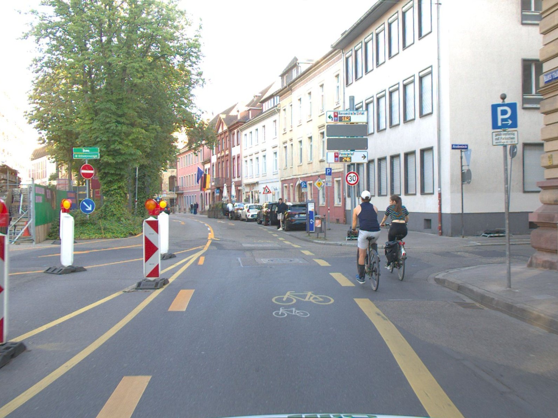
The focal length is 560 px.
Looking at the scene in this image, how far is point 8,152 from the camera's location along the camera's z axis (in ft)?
236

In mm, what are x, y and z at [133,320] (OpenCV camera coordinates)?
(-1903, 1403, 7484)

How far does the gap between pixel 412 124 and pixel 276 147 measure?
30151 mm

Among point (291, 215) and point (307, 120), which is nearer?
point (291, 215)

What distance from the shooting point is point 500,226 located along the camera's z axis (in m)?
23.8

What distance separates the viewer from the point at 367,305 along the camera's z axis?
28.2 feet

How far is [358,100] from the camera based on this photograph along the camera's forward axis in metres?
34.6

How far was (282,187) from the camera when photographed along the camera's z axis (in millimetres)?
54505

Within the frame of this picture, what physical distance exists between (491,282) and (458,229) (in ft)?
47.0

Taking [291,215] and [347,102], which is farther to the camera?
[347,102]

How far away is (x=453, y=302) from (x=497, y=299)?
2.19 feet

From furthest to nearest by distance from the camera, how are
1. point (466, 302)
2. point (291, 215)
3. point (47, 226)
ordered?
point (291, 215) > point (47, 226) > point (466, 302)

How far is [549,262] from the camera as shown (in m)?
11.3

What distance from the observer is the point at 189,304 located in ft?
28.5

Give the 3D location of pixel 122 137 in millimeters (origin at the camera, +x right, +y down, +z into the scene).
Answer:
(-6816, -2991, 24904)

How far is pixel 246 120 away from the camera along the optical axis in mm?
69096

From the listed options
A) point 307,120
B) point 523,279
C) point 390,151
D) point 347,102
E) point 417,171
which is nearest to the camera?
point 523,279

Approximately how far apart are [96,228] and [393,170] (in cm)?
1527

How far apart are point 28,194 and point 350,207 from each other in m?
20.0

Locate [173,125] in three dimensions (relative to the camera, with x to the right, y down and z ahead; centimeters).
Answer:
(-693, -525, 3722)

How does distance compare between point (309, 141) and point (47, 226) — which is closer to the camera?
point (47, 226)

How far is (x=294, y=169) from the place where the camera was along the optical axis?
49.6 meters

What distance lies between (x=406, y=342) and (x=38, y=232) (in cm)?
1756
